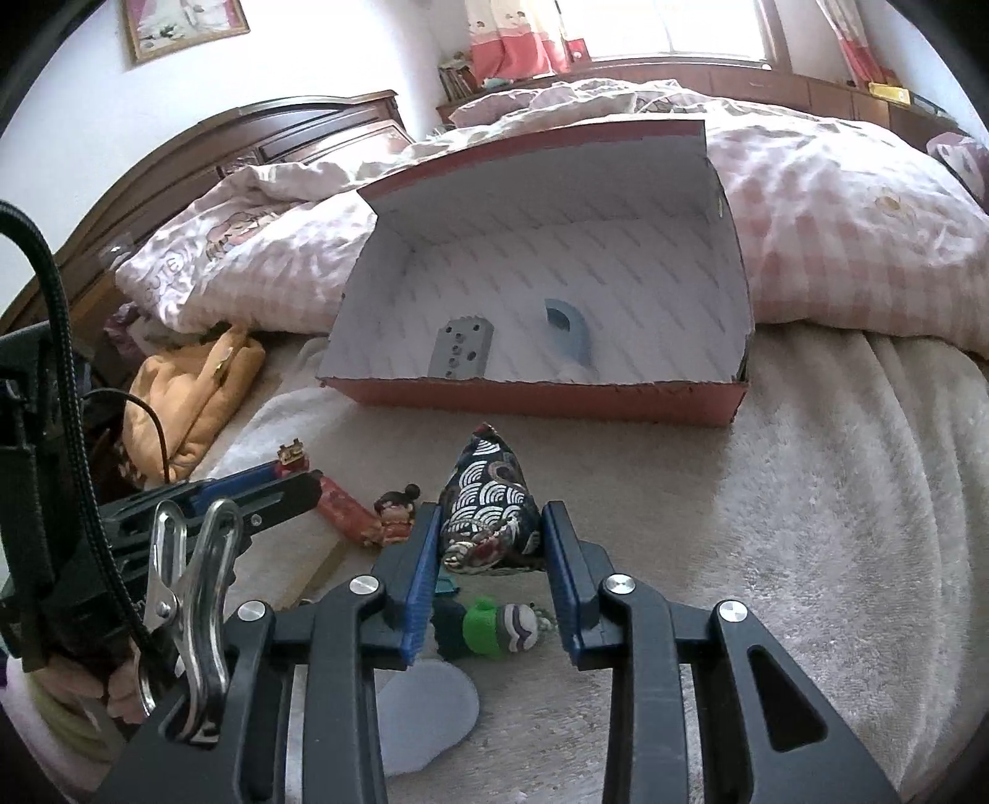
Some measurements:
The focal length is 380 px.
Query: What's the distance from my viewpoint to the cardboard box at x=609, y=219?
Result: about 10.3 inches
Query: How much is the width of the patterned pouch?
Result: about 1.1 inches
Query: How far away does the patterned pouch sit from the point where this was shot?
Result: about 4.4 inches
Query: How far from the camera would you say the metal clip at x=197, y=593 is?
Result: about 2.3 inches
